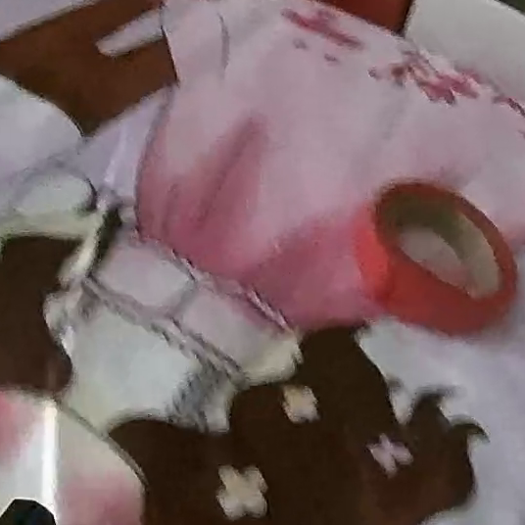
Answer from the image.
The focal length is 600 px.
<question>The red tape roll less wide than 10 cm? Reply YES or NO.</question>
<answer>YES</answer>
